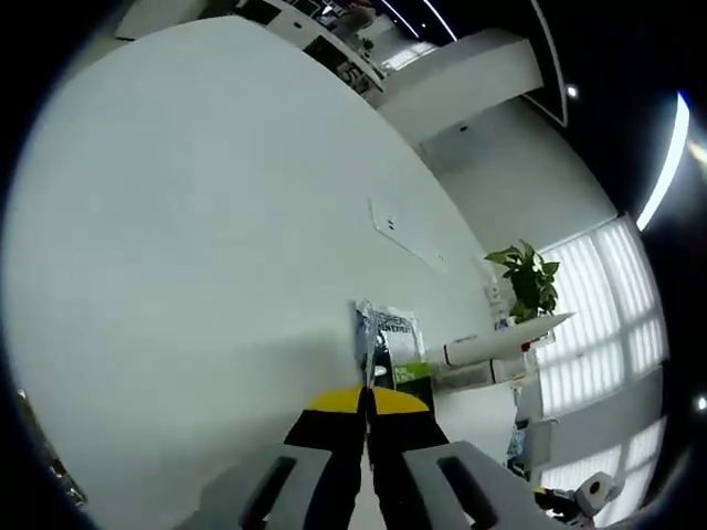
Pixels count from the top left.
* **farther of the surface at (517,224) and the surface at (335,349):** the surface at (517,224)
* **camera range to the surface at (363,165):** 31.1 centimeters
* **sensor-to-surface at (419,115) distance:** 211.7 centimeters
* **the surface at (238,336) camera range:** 10.4 centimeters
